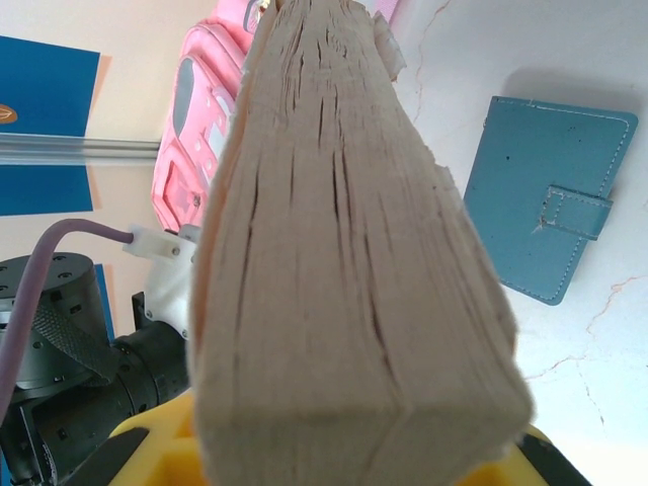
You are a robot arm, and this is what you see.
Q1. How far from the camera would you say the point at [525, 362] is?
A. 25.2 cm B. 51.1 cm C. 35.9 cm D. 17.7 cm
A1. A

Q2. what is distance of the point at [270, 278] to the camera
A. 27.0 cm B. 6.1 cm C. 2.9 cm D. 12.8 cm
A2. B

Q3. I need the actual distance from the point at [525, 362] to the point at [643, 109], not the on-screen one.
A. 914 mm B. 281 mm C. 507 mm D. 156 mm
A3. D

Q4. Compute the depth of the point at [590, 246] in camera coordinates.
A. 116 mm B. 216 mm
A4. B

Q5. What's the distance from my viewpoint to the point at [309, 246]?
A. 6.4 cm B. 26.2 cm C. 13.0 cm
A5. A

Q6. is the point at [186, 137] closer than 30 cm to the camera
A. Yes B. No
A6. B

